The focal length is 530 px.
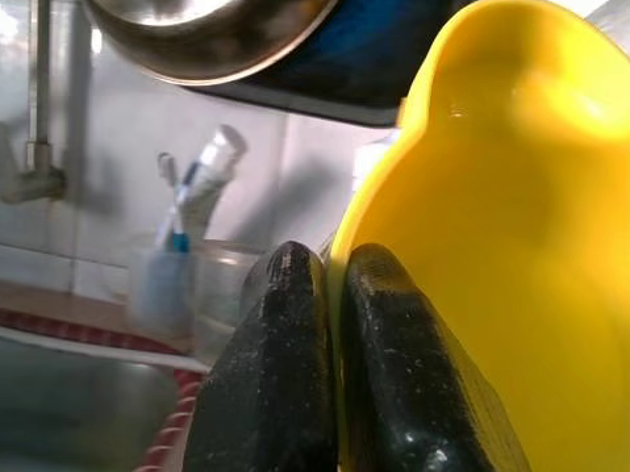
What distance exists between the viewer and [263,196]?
1.556ft

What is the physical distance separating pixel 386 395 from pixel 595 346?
0.126m

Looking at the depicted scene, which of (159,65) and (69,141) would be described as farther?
(69,141)

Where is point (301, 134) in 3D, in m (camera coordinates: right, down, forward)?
(-0.012, -0.088, 0.462)

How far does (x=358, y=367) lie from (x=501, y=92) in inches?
3.99

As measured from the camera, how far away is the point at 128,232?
490mm

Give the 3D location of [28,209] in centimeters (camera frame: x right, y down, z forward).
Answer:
(-27.7, -2.6, 49.3)

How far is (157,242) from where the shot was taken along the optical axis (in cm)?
42.3

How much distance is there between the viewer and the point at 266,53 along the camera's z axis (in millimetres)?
395

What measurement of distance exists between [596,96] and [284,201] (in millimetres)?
349

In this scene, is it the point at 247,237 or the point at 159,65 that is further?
the point at 247,237

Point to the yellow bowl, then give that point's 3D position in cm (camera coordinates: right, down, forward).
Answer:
(516, 270), at (5.8, 1.0, 15.8)

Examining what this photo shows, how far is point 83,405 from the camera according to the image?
0.426 meters

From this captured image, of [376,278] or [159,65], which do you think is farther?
[159,65]

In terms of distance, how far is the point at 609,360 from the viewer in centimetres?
16.2

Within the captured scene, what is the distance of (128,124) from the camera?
0.469 m

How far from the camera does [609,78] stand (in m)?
0.134

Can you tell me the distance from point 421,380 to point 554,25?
0.103m
